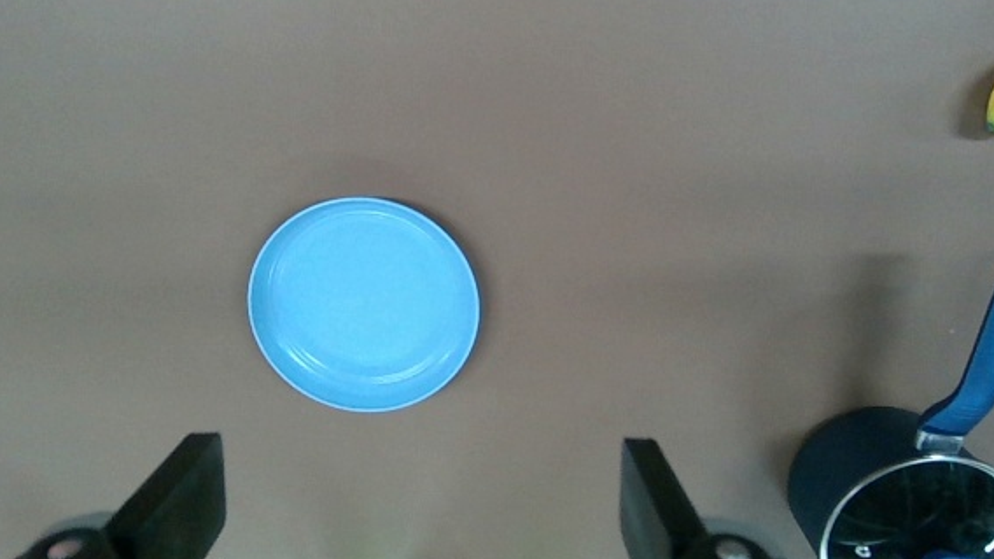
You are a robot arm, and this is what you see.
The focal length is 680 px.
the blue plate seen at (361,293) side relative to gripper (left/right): Left.
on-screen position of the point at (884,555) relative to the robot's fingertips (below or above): Below.
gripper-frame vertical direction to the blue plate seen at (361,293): Down.
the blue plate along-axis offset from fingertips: 42.9 centimetres.
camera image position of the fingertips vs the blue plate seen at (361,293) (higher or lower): Lower.
